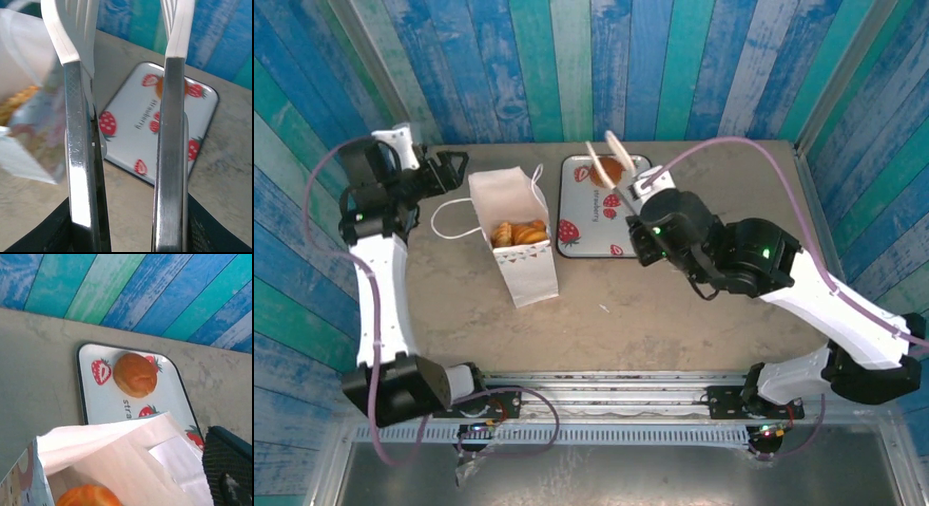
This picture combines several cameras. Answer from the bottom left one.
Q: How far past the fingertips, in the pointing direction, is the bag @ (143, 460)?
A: 122mm
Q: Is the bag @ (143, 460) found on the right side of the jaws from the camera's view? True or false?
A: true
